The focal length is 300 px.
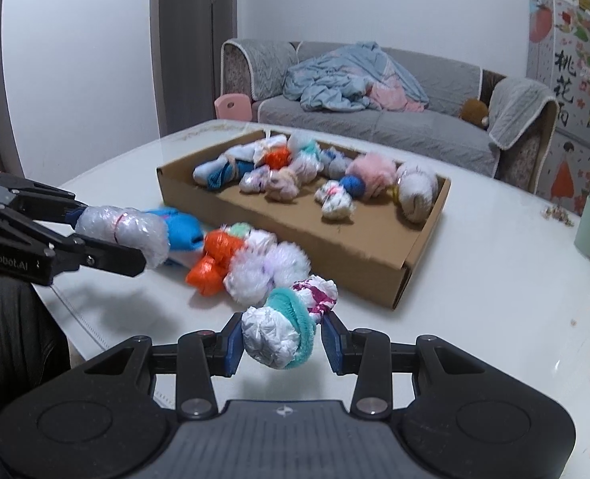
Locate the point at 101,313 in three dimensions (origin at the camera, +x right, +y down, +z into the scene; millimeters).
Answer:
(-166, 62, 214)

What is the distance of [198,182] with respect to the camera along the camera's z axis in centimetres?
36.9

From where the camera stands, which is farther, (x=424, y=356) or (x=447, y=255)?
(x=447, y=255)

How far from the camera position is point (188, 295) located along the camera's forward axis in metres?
0.236

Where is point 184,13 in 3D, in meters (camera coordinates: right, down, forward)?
(-0.711, -1.540, 1.488)

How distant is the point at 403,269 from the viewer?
20.2 cm

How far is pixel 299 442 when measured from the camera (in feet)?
0.150

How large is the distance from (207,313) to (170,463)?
7.53 inches

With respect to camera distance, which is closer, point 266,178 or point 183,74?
point 266,178

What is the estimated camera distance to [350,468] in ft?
0.128

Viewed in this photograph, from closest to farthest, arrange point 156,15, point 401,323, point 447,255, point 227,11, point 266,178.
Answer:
point 401,323, point 447,255, point 266,178, point 156,15, point 227,11

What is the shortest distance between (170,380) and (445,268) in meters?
0.266

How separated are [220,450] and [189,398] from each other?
19 millimetres

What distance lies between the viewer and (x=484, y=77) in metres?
1.196

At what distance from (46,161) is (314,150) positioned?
118.8 centimetres

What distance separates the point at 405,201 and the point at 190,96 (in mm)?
2026

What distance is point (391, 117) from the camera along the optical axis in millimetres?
1201

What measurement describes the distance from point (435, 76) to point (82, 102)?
1739 mm

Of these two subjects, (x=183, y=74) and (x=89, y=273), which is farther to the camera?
(x=183, y=74)

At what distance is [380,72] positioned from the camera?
136.0 centimetres

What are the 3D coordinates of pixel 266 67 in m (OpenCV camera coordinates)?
(-0.134, -0.863, 1.321)

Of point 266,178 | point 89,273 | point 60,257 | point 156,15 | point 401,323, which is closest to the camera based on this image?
point 60,257

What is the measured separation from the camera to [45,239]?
0.373ft
